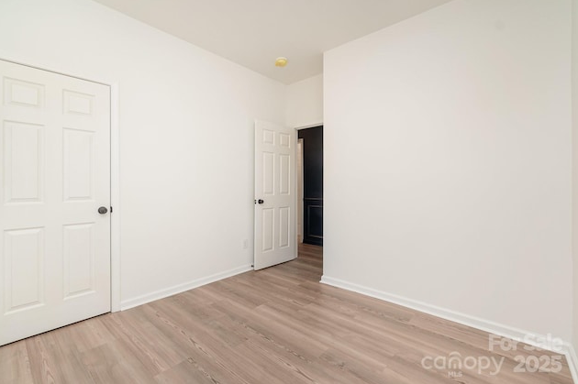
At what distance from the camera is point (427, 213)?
7.91 feet

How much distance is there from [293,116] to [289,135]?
1.02 feet

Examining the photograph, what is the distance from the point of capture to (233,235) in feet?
11.3

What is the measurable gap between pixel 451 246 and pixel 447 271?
0.24 meters

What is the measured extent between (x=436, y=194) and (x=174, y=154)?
2.71 metres

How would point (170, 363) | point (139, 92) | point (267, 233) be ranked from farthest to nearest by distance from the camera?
1. point (267, 233)
2. point (139, 92)
3. point (170, 363)

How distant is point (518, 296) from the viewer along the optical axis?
1.96 meters

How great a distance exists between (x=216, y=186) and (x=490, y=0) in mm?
3188

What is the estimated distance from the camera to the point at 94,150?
230 cm

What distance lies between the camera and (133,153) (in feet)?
8.32

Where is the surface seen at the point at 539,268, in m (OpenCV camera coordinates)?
(1.85, 0.56, 1.89)

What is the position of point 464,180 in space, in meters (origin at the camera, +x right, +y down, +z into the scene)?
(1.52, -0.10, 2.21)

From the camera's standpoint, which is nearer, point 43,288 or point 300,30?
point 43,288

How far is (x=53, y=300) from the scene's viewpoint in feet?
6.87

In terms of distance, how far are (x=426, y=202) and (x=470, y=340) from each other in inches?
45.1

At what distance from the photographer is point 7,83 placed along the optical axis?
190cm

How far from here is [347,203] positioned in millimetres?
2976

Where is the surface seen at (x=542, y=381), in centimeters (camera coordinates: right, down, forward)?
(153, 114, 153)

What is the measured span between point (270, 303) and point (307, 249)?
2444mm

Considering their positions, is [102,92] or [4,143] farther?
[102,92]

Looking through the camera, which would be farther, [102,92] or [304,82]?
[304,82]

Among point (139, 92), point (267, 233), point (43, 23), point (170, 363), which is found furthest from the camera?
point (267, 233)

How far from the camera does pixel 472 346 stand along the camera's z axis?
186 cm
